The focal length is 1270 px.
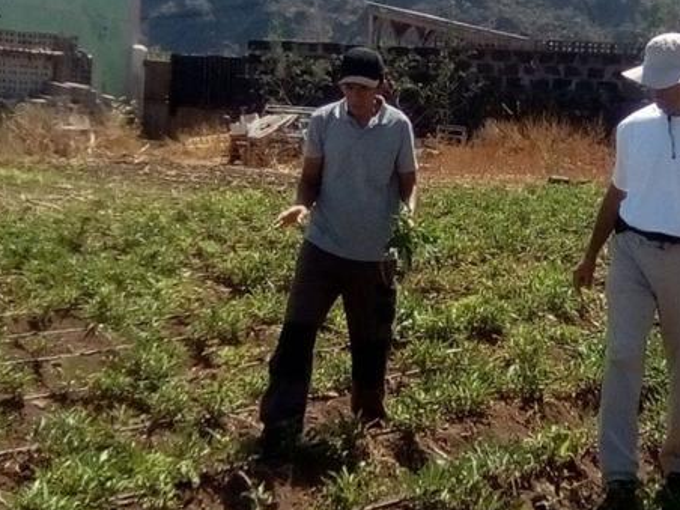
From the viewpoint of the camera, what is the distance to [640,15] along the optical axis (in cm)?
6588

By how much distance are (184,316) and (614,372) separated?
3.08m

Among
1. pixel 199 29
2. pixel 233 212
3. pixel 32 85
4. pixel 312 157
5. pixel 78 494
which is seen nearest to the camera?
pixel 78 494

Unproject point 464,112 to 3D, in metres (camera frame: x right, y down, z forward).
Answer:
(2.29, -2.64, 23.33)

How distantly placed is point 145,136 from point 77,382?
20332 mm

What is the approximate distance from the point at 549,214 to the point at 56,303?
5.39m

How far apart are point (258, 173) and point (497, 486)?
38.4 feet

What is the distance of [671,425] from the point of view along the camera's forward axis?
5.01 m

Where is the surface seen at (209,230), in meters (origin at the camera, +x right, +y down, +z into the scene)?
(-0.99, -0.18, 9.77)

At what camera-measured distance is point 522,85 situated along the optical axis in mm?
23271

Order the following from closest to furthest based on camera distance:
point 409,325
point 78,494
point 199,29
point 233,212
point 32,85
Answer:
point 78,494 → point 409,325 → point 233,212 → point 32,85 → point 199,29

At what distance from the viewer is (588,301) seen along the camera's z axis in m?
8.21

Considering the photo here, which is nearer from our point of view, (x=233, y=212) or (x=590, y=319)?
(x=590, y=319)

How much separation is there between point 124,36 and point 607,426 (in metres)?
26.2

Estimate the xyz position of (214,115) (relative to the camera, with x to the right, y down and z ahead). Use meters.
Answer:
(-2.57, -2.88, 26.32)

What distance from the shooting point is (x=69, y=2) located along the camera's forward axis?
28.7 metres

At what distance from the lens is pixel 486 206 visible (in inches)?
461

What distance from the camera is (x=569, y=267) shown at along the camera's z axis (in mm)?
9209

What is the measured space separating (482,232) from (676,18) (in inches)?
1644

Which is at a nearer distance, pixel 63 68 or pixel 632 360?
pixel 632 360

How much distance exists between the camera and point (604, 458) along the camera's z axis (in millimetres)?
4930

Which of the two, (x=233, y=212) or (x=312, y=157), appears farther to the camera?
(x=233, y=212)

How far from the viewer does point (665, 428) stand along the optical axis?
5.59 meters
